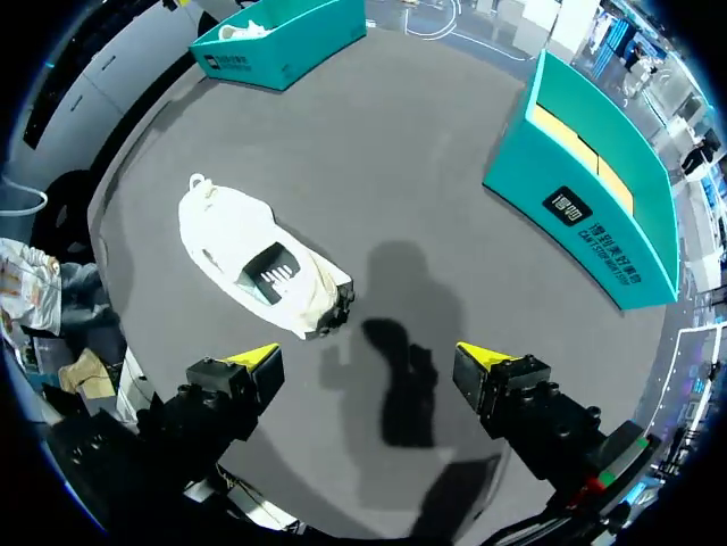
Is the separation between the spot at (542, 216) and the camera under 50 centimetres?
Yes
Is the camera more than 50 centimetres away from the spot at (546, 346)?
No
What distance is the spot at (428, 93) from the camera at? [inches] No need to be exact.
14 inches
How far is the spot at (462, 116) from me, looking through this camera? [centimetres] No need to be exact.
33 centimetres
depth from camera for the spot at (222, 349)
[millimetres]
276 millimetres
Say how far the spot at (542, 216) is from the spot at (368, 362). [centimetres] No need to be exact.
30 centimetres
